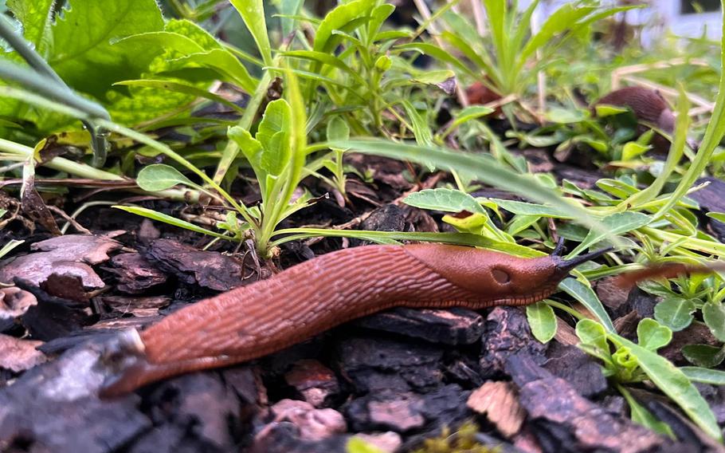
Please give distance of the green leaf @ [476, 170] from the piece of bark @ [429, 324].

Roughly 0.043 m.

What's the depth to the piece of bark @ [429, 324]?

Roughly 0.143 m.

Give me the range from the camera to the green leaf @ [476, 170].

Roughly 0.116 m.

